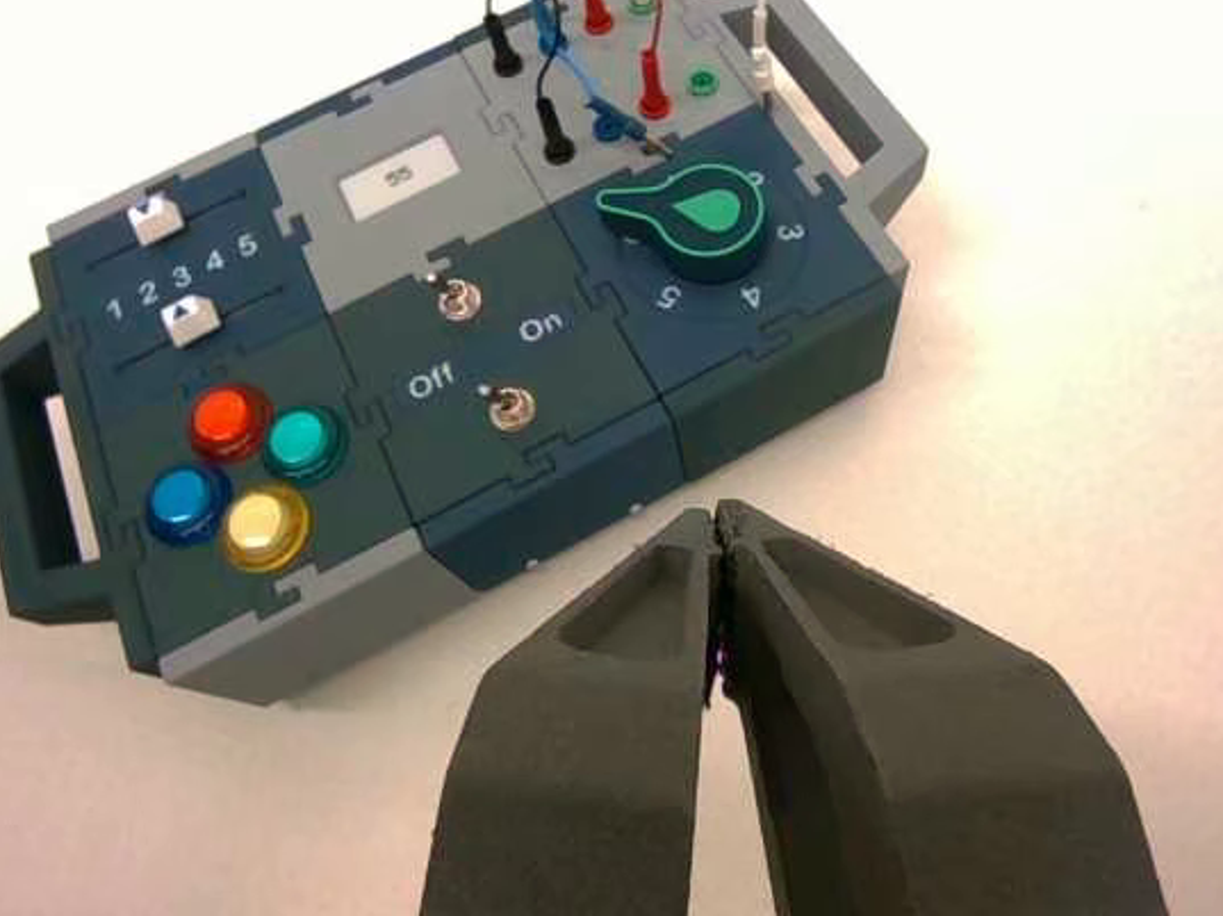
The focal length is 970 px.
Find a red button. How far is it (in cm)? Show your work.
Position in the image: (233, 409)
Opposite edges: (192, 423), (267, 423)
Apparent size = 267 - 192 = 75 px
Physical size ≈ 2.7 cm
Distance from the camera = focal length × physical size / apparent size = 970 × 2.7 / 75 = 34.9 cm
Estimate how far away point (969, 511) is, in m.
0.410
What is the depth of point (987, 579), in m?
0.397
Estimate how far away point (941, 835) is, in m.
0.070
